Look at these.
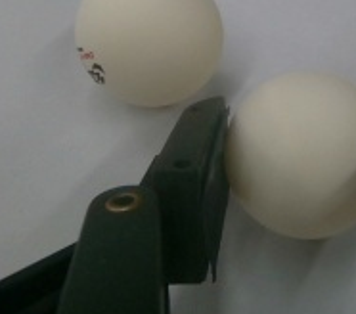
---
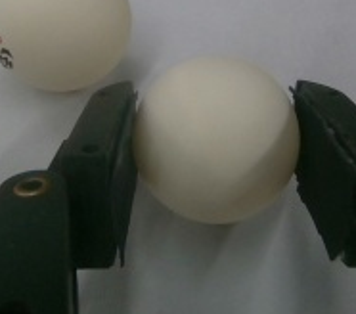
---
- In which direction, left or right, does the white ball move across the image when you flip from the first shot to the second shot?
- Left.
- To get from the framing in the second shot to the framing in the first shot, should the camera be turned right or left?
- Left.
